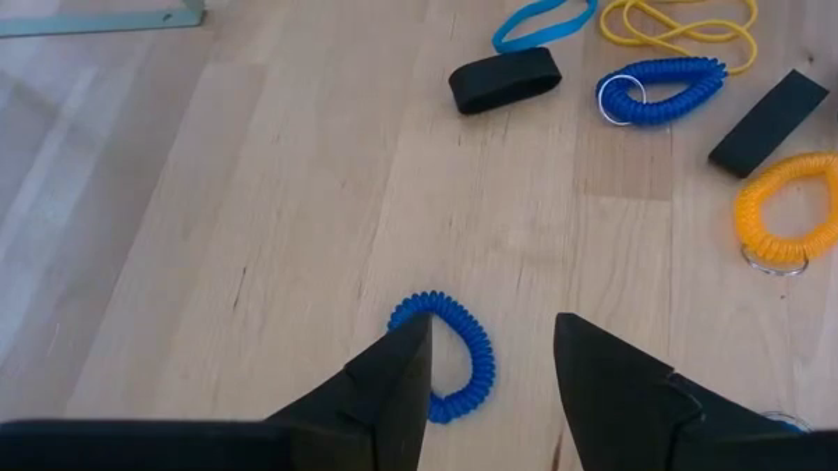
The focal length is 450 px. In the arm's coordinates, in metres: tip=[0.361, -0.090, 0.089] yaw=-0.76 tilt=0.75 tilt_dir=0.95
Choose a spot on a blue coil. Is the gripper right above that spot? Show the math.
Blue coil: pixel (451, 406)
Where the gripper would land: (502, 381)
Error right in the picture: about -0.022 m
Error up in the picture: about -0.010 m
Picture right, in the arm's axes = (cos(yaw), sin(yaw)) = (cos(-0.76), sin(-0.76)) = (0.725, -0.689)
Picture up, in the arm's axes = (-sin(yaw), cos(yaw)) = (0.689, 0.725)
Move = error right * picture right + error up * picture up = -0.022 * (0.725, -0.689) + (-0.010) * (0.689, 0.725) = (-0.023, 0.008) m
New position = tip + move = (0.361, -0.090) + (-0.023, 0.008) = (0.338, -0.082) m
Distance to move = sqrt((-0.023)^2 + 0.008^2) = 0.024 m
Lined up (within 0.02 m)? 0.024 >= 0.02, so no
